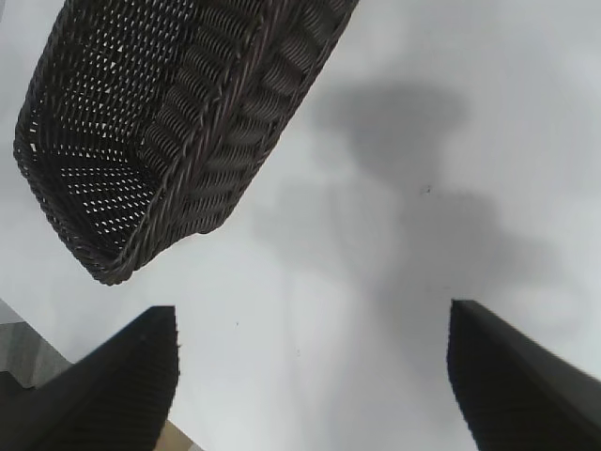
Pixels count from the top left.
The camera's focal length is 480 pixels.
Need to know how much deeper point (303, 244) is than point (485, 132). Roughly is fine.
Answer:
6 cm
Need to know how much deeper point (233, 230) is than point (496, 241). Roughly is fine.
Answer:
9 cm
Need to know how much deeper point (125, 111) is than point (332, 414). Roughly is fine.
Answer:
9 cm
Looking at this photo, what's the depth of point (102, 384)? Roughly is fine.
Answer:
8 cm
